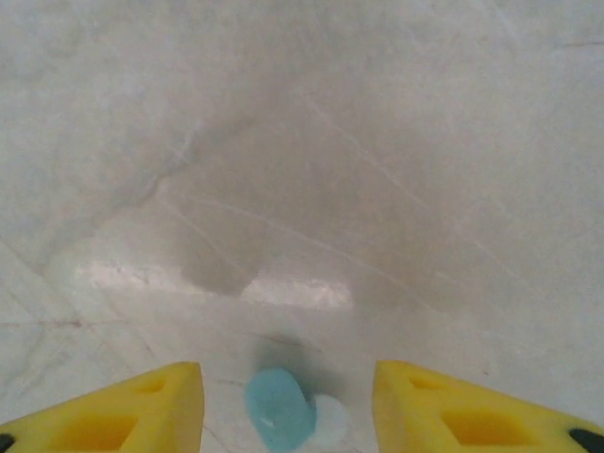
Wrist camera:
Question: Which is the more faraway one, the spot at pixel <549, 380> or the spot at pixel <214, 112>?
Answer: Depth comparison of the spot at pixel <549, 380> and the spot at pixel <214, 112>: the farther is the spot at pixel <549, 380>.

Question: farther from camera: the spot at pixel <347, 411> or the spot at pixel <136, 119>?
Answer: Measured from the camera, the farther of the spot at pixel <347, 411> and the spot at pixel <136, 119> is the spot at pixel <347, 411>.

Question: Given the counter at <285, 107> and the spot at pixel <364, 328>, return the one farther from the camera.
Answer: As for the counter at <285, 107> and the spot at pixel <364, 328>, the farther away is the spot at pixel <364, 328>.

